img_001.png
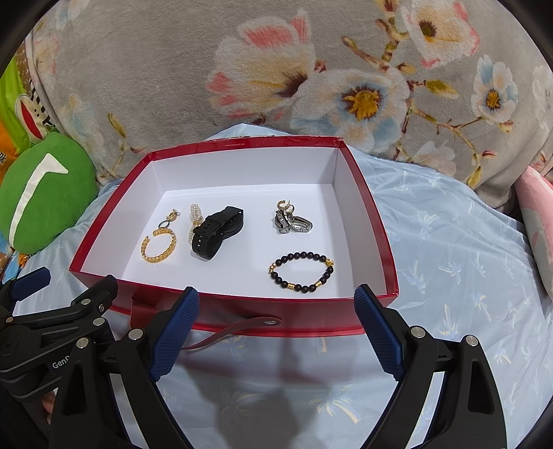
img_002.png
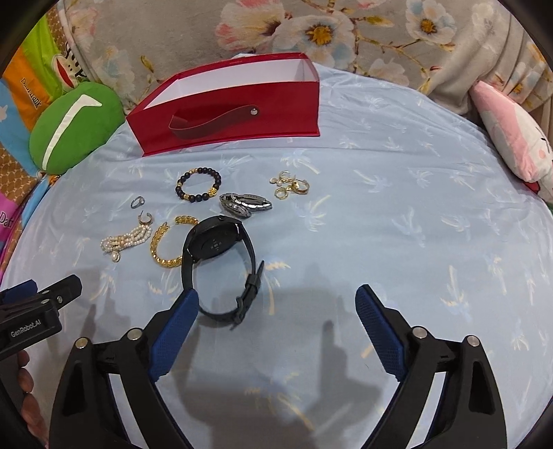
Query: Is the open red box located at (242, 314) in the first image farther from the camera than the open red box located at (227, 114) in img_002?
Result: no
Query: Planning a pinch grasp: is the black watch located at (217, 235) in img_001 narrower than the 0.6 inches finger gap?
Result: no
